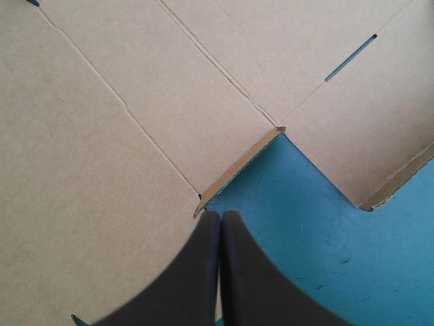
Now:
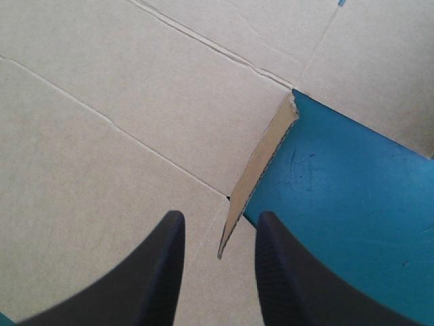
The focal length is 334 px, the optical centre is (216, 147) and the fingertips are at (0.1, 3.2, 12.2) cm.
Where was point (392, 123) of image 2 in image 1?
[338, 174]
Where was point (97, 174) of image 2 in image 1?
[93, 144]
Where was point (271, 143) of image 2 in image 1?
[249, 157]
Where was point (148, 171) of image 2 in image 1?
[139, 154]
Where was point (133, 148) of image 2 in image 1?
[135, 132]
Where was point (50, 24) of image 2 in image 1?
[106, 16]
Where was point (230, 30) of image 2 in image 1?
[245, 71]
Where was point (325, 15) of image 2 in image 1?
[314, 84]
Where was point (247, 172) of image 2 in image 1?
[222, 177]
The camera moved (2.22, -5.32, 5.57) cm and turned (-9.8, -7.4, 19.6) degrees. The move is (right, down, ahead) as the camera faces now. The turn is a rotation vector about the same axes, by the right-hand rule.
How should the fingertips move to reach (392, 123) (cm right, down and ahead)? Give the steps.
Same point in image 1: (338, 174)
Lens distortion: small
With the camera's turn undone = (338, 174) rotated by (9.8, 7.4, -19.6) degrees = (383, 64)
Shift in y = 64 − 123 = -59 px
Pixels from centre = 64 − 147 = -83 px
Depth = (focal length × move down − pixels from centre × move ahead) / shift = (334 × (-5.32) − (-83) × 5.57) / (-59) = (-1776.88 − (-462.31)) / (-59) = -1314.57 / (-59) = 22.3 cm
Right of the camera ≈ 11.6 cm
Down from the camera ≈ -1.5 cm
From the fingertips = (right, down, depth) − fingertips = (11.6, -1.5, 22.3) − (0.1, 3.2, 12.2) = (11.5, -4.7, 10.1) cm
Is that point where the fingertips would close? no
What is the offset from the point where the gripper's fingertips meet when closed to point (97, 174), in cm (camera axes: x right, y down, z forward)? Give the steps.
Same point in image 1: (93, 144)
Lens distortion: small
With the camera's turn undone = (93, 144) rotated by (9.8, 7.4, -19.6) degrees = (135, 122)
Shift in y = 122 − 174 = -52 px
Pixels from centre = 122 − 147 = -25 px
Depth = (focal length × move down − pixels from centre × move ahead) / shift = (334 × (-5.32) − (-25) × 5.57) / (-52) = (-1776.88 − (-139.25)) / (-52) = -1637.63 / (-52) = 31.5 cm
Right of the camera = (x − centre x) × depth / focal length = (97 − 216) × 31.5 / 334 = -11.2 cm
Down from the camera = (y − centre y) × depth / focal length = (174 − 147) × 31.5 / 334 = 2.5 cm
From the fingertips = (right, down, depth) − fingertips = (-11.2, 2.5, 31.5) − (0.1, 3.2, 12.2) = (-11.3, -0.7, 19.3) cm
Is that point where the fingertips would close? no
